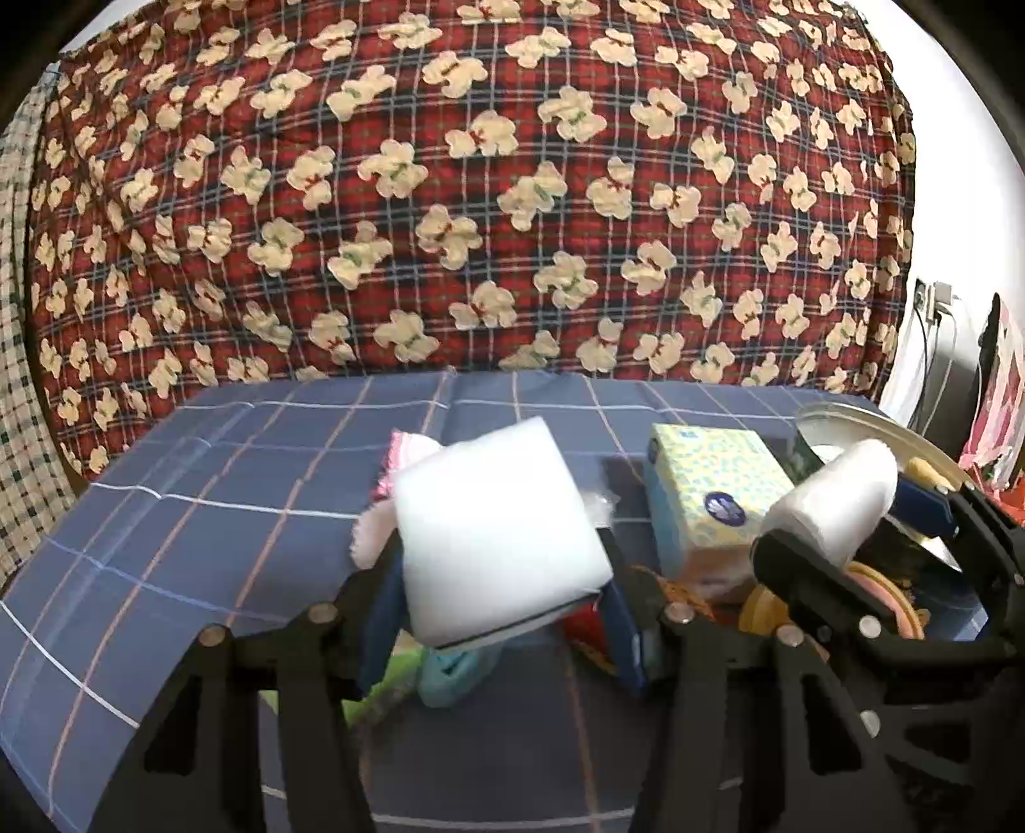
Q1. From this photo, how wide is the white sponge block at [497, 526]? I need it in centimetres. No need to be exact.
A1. 5 cm

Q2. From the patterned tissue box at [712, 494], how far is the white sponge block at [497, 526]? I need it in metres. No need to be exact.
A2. 0.15 m

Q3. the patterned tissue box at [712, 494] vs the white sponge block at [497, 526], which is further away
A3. the patterned tissue box

